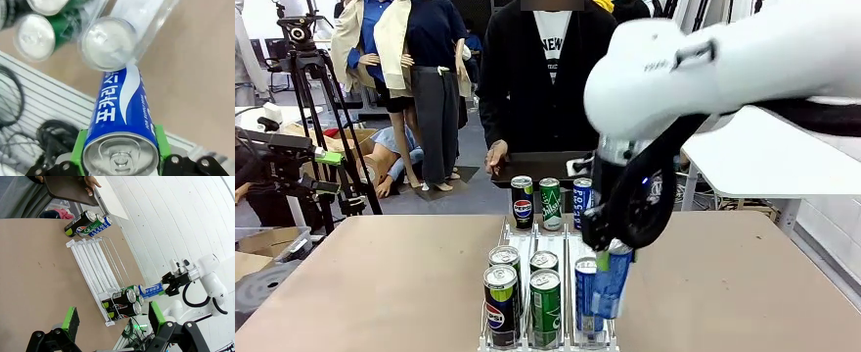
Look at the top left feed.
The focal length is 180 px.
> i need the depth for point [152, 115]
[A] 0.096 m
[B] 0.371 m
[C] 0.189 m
[B] 0.371 m
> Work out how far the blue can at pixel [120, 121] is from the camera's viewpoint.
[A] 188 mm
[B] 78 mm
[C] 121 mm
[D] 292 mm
[C] 121 mm
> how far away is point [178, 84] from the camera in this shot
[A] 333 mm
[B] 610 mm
[A] 333 mm
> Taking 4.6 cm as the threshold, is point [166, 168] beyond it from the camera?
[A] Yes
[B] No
[A] Yes
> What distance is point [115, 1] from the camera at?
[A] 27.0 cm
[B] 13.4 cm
[A] 27.0 cm
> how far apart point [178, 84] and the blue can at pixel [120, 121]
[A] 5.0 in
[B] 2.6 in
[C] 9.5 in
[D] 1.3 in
[C] 9.5 in
